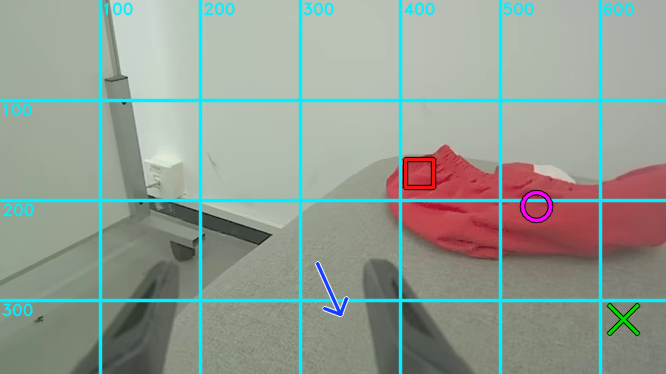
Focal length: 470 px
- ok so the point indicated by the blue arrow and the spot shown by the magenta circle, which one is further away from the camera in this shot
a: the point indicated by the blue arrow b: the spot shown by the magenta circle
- b
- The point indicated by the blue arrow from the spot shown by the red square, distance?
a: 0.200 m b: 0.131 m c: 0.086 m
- a
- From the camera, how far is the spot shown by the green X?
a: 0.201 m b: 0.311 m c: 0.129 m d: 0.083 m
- b
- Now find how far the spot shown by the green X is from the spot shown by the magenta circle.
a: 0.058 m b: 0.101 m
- b
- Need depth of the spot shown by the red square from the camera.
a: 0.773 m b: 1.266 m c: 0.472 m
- c
